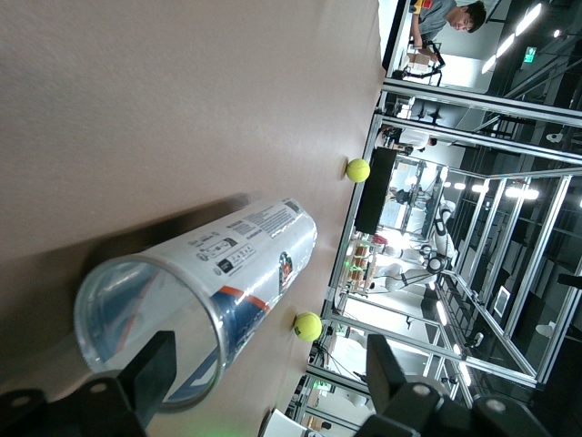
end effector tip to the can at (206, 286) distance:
0.05 meters
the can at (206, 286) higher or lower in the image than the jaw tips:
higher
